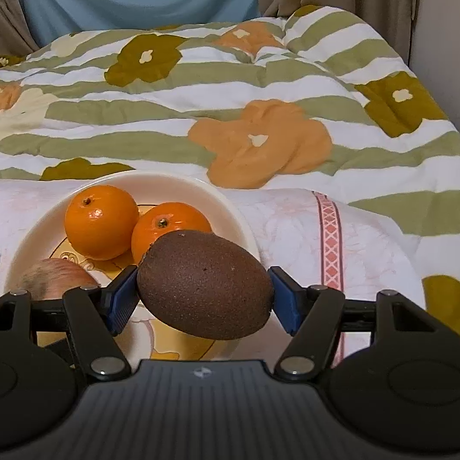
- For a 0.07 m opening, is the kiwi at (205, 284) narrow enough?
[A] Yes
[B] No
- [A] Yes
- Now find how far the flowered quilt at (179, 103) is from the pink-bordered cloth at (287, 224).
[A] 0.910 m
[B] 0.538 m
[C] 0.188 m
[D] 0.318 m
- [B] 0.538 m
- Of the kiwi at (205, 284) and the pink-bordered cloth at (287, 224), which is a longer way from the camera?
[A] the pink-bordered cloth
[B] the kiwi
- [A] the pink-bordered cloth
